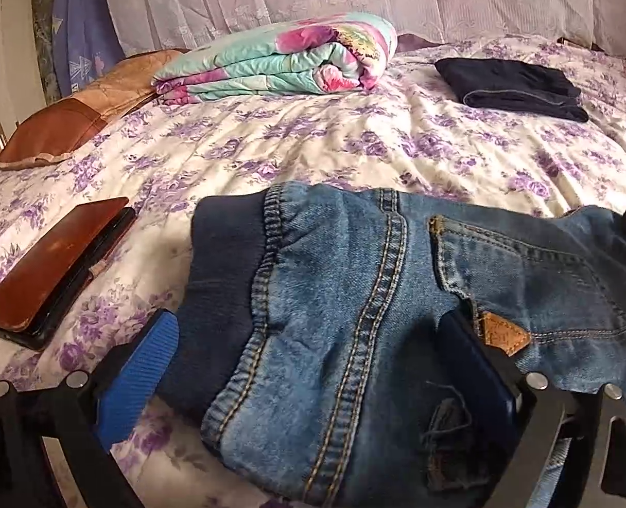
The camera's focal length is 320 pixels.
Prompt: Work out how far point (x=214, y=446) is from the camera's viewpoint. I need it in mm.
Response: 74 mm

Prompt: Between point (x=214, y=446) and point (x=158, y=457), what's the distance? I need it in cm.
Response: 4.0 cm

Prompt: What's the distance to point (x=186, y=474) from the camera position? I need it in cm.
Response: 8.5 cm

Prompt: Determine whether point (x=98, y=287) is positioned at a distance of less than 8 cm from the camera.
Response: No

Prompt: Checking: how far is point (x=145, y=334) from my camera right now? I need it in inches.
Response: 3.4 in

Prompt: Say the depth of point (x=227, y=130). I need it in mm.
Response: 355 mm

